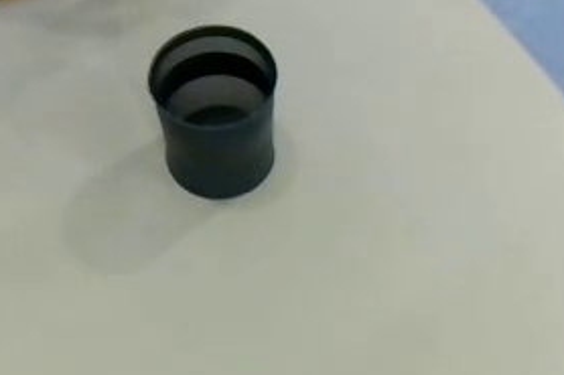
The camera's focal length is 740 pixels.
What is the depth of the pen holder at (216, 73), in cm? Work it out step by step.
Physical size: about 12.0 cm
Edge pixels: (213, 27), (213, 197)
Size in the image = 197 - 27 = 170 px
Distance = focal length * physical size / size in the image = 740 * 12.0 / 170 = 52.2 cm
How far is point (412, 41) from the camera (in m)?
0.569
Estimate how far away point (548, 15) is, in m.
1.711
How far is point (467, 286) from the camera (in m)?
0.490
